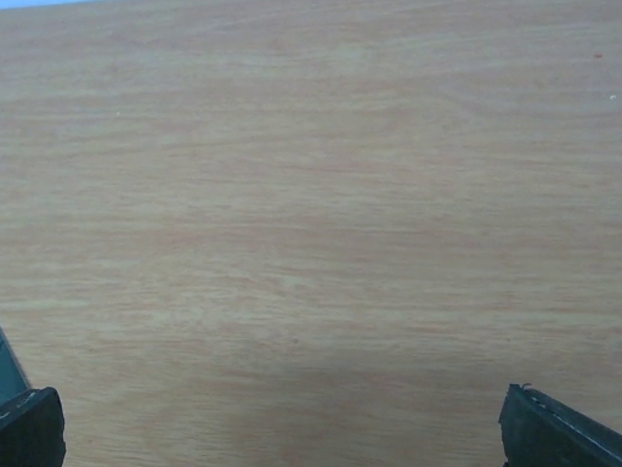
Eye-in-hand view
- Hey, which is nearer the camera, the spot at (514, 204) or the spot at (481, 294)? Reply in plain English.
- Looks like the spot at (481, 294).
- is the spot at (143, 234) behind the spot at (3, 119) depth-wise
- No
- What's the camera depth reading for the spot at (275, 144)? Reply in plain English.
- Depth: 10.1 inches.
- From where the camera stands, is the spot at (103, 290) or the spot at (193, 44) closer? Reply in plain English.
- Closer: the spot at (103, 290)
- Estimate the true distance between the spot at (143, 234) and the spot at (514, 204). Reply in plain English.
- The distance is about 6.6 inches.
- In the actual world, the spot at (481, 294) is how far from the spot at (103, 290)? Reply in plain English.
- Somewhere around 6.1 inches.
